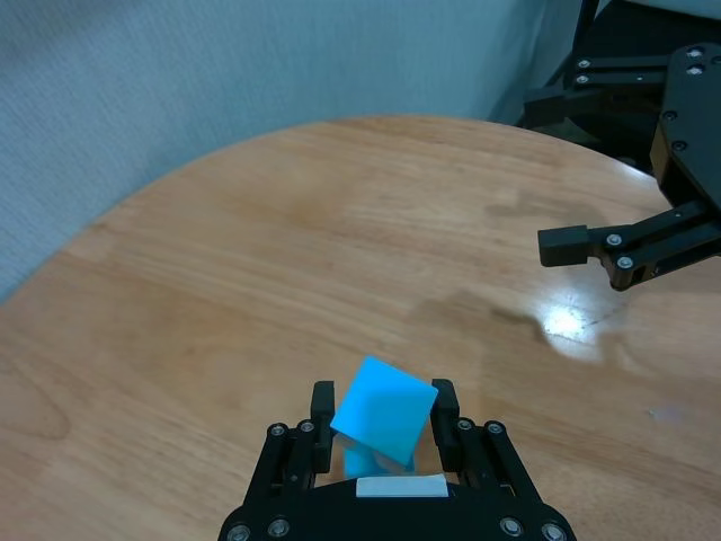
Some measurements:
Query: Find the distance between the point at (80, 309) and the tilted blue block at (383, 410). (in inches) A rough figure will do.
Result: 10 inches
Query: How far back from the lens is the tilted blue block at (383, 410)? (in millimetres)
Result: 147 millimetres
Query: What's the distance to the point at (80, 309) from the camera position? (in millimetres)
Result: 313 millimetres
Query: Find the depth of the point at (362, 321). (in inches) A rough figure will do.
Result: 11 inches
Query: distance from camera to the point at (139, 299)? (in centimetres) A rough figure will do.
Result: 31 centimetres
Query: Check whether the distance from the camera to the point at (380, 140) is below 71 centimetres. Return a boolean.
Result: true
